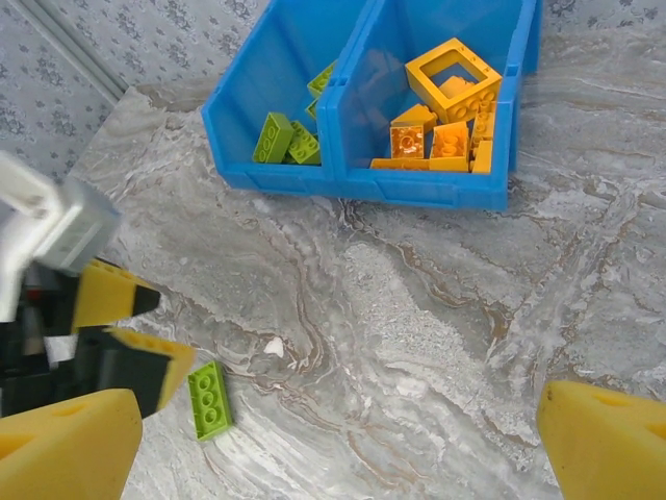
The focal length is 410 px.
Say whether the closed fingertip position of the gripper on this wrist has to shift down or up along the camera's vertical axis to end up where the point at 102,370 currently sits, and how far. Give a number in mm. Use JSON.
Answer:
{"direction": "down", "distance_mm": 26}

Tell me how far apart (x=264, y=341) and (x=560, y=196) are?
30.1 cm

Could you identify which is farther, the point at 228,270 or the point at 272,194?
the point at 272,194

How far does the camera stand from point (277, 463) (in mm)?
330

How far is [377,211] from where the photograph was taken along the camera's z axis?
0.420 m

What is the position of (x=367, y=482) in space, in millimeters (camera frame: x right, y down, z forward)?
(25, 172, 300)

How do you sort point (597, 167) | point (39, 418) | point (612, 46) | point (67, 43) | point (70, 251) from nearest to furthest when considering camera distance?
point (39, 418) → point (70, 251) → point (597, 167) → point (612, 46) → point (67, 43)

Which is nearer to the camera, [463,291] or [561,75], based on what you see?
[463,291]

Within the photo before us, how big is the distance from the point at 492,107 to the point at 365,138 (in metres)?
0.131

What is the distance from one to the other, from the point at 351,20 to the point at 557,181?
306 mm

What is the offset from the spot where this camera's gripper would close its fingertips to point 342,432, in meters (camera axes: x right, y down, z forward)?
(0.006, 0.110, 0.231)

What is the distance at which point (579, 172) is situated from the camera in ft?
1.188

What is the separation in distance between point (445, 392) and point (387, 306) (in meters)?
0.087

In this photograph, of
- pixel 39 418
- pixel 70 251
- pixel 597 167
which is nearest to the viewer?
pixel 39 418

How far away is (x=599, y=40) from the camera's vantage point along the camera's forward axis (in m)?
0.428

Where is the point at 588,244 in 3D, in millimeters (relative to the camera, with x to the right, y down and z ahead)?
(207, -5, 328)

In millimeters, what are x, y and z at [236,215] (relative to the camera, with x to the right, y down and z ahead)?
(-119, -43, 494)

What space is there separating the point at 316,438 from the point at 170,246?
0.307 meters

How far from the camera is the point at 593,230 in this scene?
1.089 feet

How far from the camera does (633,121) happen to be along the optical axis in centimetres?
36.8

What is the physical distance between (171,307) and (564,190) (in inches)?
16.45

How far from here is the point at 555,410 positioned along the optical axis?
0.088 meters

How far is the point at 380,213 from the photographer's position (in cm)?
41.8

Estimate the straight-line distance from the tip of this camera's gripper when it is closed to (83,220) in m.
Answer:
0.179

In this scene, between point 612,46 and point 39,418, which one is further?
point 612,46

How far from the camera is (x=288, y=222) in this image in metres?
0.457

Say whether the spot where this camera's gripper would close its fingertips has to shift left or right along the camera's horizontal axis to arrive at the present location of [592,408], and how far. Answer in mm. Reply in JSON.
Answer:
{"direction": "right", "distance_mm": 47}
